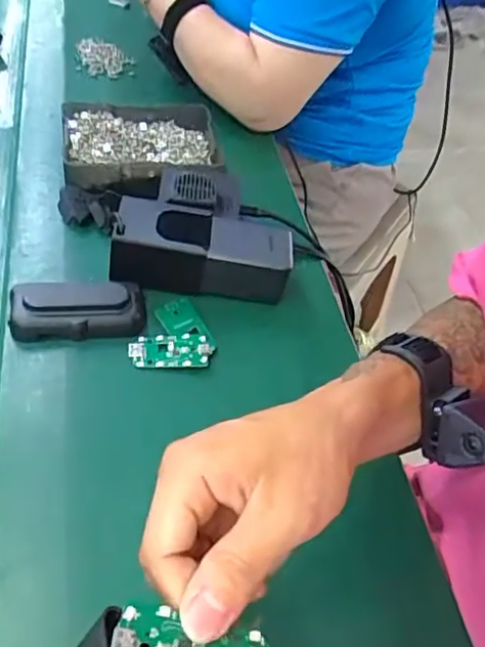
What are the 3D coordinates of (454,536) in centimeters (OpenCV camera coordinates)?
(14.2, 14.3, 39.7)

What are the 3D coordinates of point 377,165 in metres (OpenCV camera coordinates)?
(0.195, -0.230, 0.842)

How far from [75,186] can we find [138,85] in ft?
0.87

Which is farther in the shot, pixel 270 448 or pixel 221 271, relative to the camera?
pixel 221 271

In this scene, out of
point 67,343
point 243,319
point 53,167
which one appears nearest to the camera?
point 67,343

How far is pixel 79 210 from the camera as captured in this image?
0.55 m

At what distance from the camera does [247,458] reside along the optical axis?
0.25 m

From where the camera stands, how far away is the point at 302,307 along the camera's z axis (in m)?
0.53

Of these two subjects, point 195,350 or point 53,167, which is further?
point 53,167

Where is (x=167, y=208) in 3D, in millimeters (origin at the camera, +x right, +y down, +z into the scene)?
(-67, -103, 511)

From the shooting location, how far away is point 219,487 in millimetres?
244

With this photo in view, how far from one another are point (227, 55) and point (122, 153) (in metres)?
0.23

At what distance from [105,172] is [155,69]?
0.26 m

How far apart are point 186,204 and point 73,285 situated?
124 mm

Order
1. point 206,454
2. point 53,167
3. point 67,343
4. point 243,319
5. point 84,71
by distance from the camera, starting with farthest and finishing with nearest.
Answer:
point 84,71
point 53,167
point 243,319
point 67,343
point 206,454

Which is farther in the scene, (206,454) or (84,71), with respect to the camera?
(84,71)

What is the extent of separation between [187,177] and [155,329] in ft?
0.51

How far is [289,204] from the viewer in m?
0.83

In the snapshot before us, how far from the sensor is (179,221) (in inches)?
19.85

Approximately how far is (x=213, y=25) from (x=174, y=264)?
37.7cm

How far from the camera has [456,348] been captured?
368mm

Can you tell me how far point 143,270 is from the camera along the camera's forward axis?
1.652 ft

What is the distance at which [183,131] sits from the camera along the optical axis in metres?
0.64
